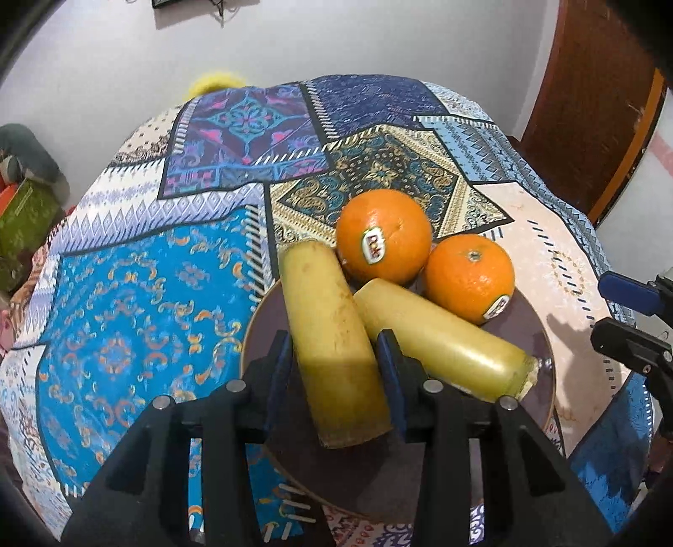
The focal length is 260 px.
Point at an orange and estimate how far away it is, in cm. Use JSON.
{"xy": [384, 230], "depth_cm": 14.9}
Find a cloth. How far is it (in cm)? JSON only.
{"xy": [152, 282], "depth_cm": 17.4}
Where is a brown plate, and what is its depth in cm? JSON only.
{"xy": [372, 481], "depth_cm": 9.1}
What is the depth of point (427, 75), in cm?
101.0
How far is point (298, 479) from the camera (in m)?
0.09
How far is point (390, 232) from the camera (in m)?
0.15
